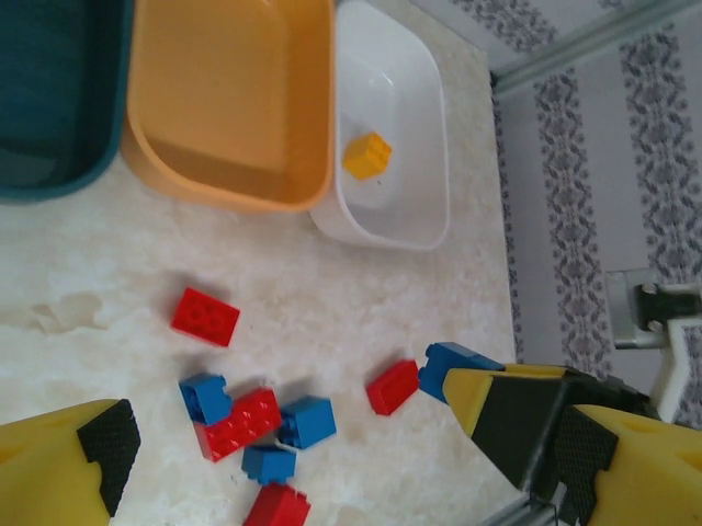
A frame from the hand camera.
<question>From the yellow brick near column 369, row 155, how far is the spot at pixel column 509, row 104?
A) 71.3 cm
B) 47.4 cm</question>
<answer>B)</answer>
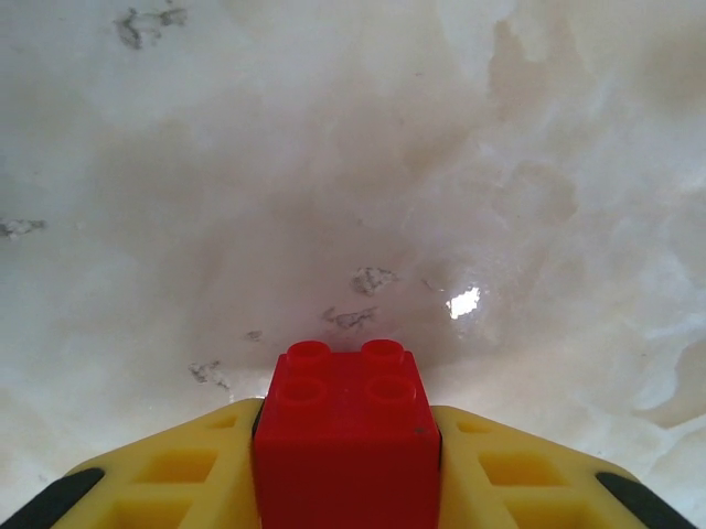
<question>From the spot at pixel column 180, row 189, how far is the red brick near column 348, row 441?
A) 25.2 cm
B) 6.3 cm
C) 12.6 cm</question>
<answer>B)</answer>
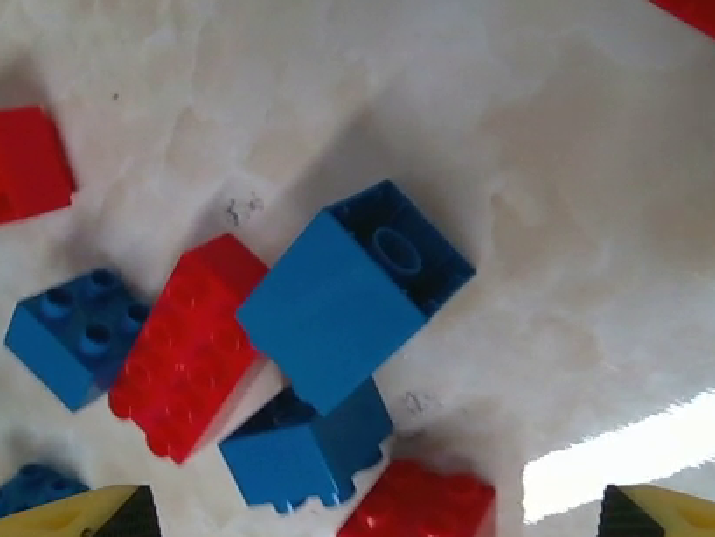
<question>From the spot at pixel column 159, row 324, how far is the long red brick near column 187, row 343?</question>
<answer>0.9 cm</answer>
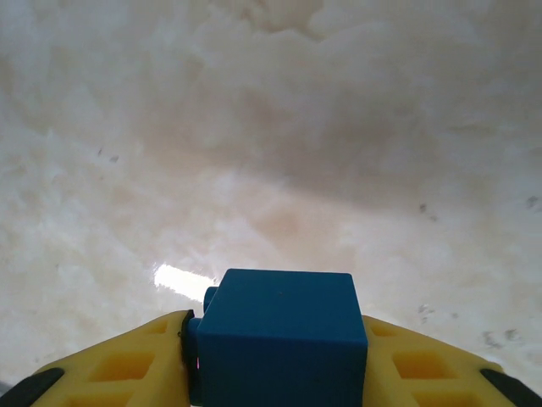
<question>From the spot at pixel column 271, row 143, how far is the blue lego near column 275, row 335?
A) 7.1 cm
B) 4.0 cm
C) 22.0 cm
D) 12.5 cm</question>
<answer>D)</answer>
